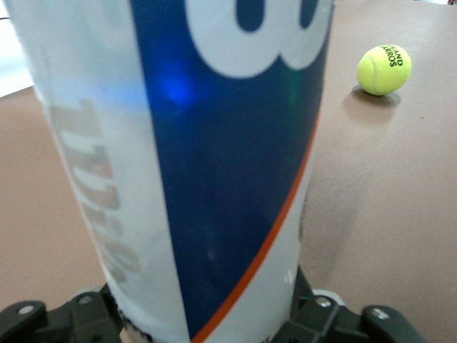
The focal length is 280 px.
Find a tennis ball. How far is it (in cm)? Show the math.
Location: (384, 67)
Endpoints: (373, 48), (394, 90)
Size in the image = √((394 − 373)² + (90 − 48)²) = 47 px
True size ≈ 6.5 cm
Depth = focal length × true size ÷ size in the image = 280 × 6.5 ÷ 47 = 38.7 cm
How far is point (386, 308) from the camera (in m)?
0.103
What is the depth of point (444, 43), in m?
0.576
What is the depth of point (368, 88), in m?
0.394
